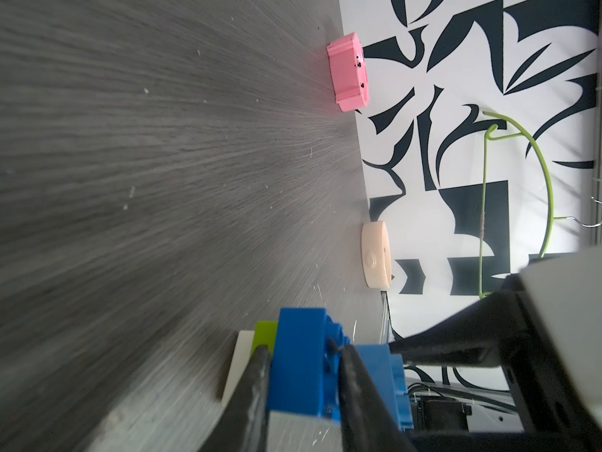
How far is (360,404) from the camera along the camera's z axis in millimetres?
67

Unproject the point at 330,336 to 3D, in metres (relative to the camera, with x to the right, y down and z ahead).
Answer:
(0.010, 0.036, 0.089)

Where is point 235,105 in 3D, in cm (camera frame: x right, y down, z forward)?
(-4.0, -6.9, 15.2)

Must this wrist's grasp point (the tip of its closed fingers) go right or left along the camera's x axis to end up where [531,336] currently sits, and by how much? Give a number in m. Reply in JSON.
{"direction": "right", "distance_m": 0.103}

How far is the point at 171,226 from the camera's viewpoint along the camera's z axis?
105 millimetres

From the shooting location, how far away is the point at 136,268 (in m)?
0.090

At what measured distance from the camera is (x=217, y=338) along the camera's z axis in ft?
0.408

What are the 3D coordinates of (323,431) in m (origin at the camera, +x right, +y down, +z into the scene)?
(0.021, 0.176, 0.238)

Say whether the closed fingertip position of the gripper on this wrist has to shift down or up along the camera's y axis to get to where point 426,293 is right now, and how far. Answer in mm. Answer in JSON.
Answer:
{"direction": "down", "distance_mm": 118}

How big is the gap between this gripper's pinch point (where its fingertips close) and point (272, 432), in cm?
9.9

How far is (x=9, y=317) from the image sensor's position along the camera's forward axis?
2.43 inches

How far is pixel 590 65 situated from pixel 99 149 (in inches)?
28.82

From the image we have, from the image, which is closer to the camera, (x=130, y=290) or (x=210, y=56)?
(x=130, y=290)

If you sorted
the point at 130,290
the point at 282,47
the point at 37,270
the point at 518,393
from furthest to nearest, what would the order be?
the point at 282,47
the point at 518,393
the point at 130,290
the point at 37,270

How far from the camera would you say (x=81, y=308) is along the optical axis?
7.5 centimetres

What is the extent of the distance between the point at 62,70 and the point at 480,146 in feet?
2.171

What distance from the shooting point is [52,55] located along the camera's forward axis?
0.236ft

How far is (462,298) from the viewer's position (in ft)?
2.108

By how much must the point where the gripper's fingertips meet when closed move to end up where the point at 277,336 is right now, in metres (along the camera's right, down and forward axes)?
(-0.008, -0.013, -0.011)

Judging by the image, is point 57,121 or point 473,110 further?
point 473,110

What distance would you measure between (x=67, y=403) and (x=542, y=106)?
724mm

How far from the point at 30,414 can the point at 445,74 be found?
0.685 m

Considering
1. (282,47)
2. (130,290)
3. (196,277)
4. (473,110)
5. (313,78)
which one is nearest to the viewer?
(130,290)

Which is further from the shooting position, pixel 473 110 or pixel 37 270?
pixel 473 110

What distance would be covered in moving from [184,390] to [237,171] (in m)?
0.104

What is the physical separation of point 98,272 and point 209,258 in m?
0.048

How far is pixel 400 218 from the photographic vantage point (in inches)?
25.26
